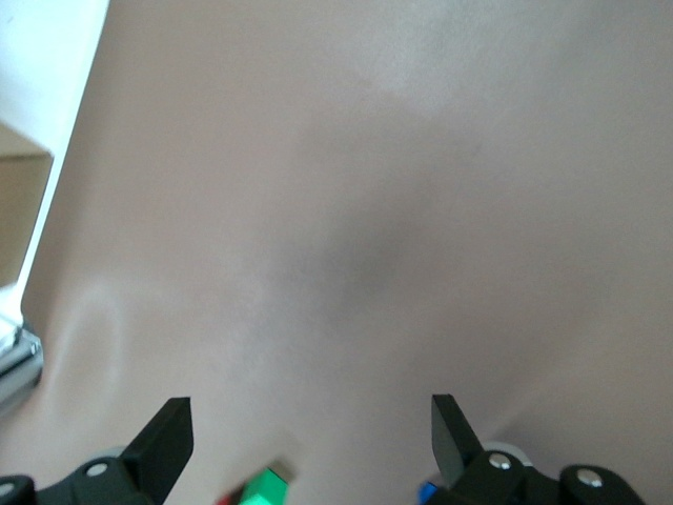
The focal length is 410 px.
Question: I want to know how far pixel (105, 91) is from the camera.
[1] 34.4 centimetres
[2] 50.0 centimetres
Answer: 1

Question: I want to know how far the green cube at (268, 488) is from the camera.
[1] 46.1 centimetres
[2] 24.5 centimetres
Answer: 1

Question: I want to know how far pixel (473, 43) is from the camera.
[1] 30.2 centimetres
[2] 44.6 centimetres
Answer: 1

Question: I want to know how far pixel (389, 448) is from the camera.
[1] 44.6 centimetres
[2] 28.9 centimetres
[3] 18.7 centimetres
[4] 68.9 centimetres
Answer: 1

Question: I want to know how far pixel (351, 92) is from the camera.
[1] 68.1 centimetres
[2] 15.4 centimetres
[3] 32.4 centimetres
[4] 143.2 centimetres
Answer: 3

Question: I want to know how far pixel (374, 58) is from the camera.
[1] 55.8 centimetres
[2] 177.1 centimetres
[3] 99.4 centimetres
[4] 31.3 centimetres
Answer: 4

